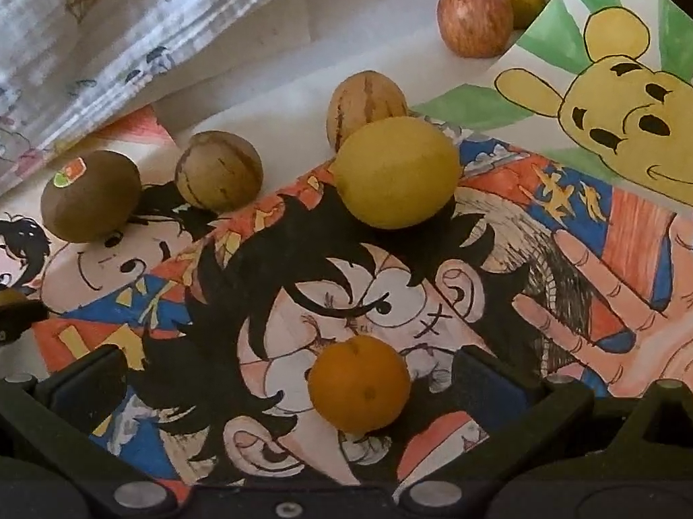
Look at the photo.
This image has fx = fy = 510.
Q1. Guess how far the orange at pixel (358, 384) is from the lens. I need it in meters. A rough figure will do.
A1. Roughly 0.17 m from the viewpoint.

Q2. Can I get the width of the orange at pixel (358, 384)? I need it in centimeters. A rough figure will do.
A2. Somewhere near 4 cm.

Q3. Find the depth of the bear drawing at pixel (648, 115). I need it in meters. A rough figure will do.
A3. Looks like 0.28 m.

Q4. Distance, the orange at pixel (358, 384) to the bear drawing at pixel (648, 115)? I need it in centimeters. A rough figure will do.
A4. That's roughly 28 cm.

